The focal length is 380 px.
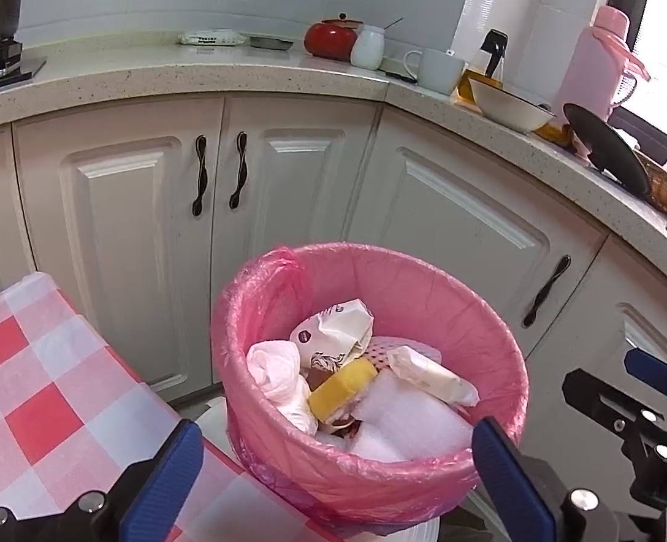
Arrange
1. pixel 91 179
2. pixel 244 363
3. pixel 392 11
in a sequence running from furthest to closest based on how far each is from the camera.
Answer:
pixel 392 11
pixel 91 179
pixel 244 363

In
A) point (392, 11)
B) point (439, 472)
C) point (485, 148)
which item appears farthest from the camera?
point (392, 11)

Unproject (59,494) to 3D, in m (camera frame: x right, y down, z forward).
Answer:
(-0.188, 0.142, 0.171)

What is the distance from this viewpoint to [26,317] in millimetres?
282

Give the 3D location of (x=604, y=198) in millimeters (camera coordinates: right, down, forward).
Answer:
(328, -101, 372)

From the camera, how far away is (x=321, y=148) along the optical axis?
0.646 m

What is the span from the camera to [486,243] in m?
0.555

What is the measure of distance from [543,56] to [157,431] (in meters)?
1.196

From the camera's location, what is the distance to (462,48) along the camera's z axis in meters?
0.753

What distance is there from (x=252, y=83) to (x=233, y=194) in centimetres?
18.9

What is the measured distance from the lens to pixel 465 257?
59.3 cm

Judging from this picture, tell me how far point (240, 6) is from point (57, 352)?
1022 millimetres

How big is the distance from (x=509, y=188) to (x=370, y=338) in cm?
31.6

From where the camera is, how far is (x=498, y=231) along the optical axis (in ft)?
1.756

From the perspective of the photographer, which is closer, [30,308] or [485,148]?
[30,308]

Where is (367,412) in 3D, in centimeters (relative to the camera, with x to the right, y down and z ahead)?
(2.9, 12.2, 30.9)

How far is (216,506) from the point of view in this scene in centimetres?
20.1

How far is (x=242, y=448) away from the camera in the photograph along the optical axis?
244mm

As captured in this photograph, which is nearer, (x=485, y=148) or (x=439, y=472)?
(x=439, y=472)

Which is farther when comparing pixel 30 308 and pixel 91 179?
pixel 91 179

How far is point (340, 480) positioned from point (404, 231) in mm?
554

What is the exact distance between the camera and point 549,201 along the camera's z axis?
45.7 cm

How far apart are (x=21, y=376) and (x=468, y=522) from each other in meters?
0.695
